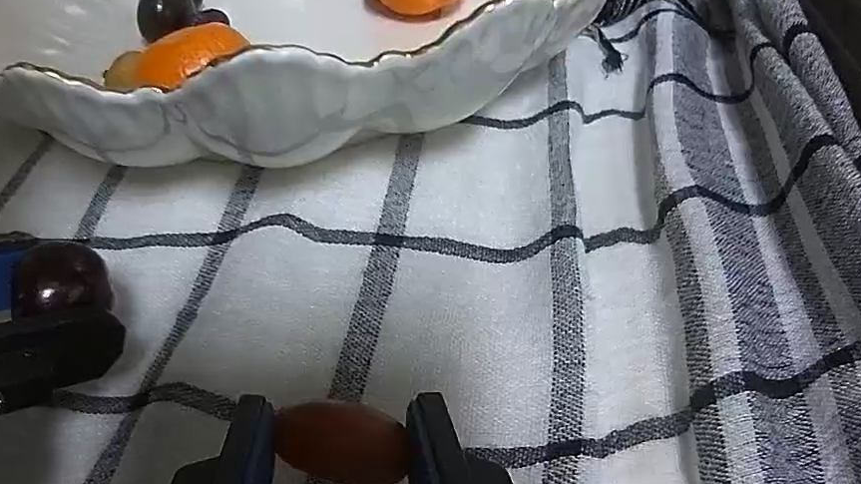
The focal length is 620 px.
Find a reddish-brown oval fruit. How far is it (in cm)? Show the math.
Position in the image: (349, 443)
Opposite edges: (337, 482), (346, 402)
Size in pixels = √((346 − 337)² + (482 − 402)²) = 81 px
True size ≈ 1.6 cm
Distance from the camera = focal length × true size ÷ size in pixels = 620 × 1.6 ÷ 81 = 12.2 cm
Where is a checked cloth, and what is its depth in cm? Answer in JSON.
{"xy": [654, 285], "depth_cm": 15.8}
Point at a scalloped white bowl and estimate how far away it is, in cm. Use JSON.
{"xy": [332, 70], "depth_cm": 13.4}
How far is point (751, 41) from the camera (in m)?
0.189
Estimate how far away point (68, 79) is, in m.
0.138
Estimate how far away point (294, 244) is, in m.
0.182
